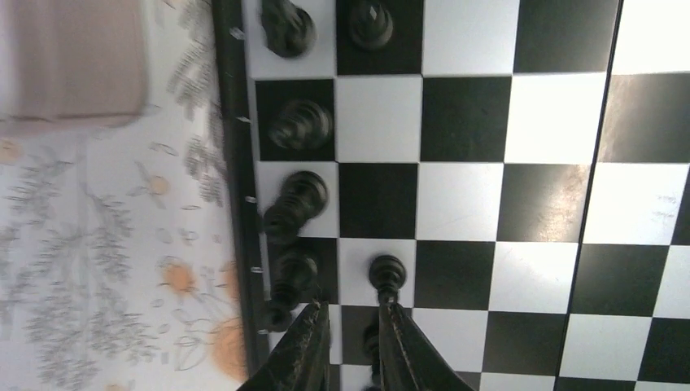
1. How far from the camera would you say the pawn @ 388,272 is? In cm, please.
14.3 centimetres
2. which is nearer, point 364,228 or point 299,137
point 299,137
3. How far is point 236,241 from me, looking through this camera? In cm, please.
15.2 centimetres
4. What's the distance to point 322,86 from the camera position? In cm, please.
13.1 centimetres
5. Need depth of point 639,55 from the camera. In cm, please.
11.9 centimetres
6. Which has the lower depth value, point 458,63 or point 506,341?
point 458,63
7. Taking depth into account, what's the distance between point 458,63 and the pawn @ 388,272? In cm, please.
8.3 centimetres
8. Find the distance between point 506,341 and point 322,86. In cm, please.
13.2 centimetres
